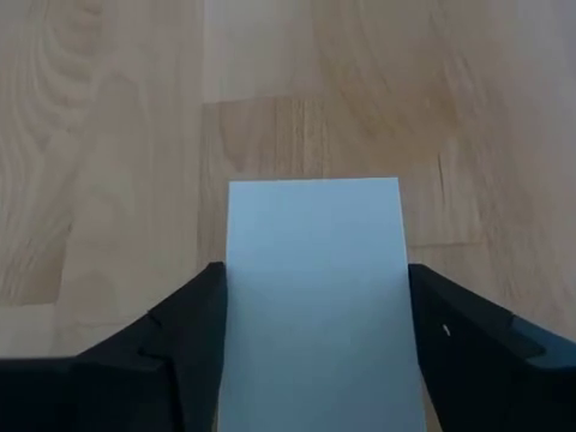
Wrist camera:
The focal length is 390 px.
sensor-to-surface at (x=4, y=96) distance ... 14.7 cm
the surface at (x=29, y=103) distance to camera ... 14.5 cm
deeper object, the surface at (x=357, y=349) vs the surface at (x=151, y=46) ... the surface at (x=151, y=46)
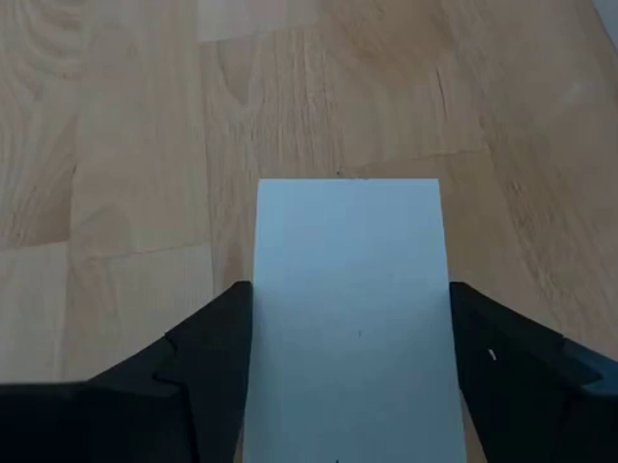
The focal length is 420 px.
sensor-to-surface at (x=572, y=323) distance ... 9.3 cm
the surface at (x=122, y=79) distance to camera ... 13.6 cm
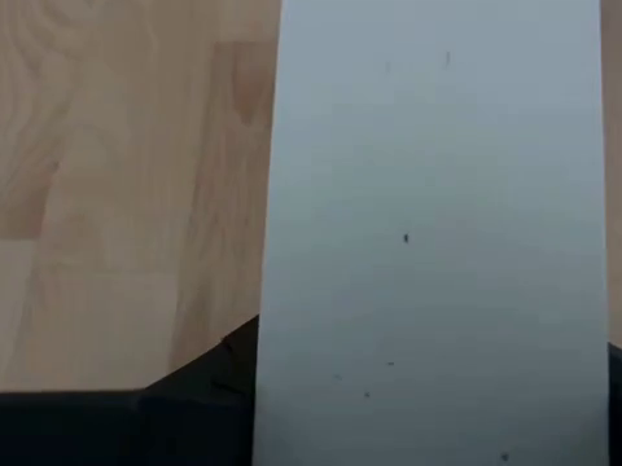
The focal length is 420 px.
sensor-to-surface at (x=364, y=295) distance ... 7.0 cm
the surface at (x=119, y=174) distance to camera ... 13.1 cm
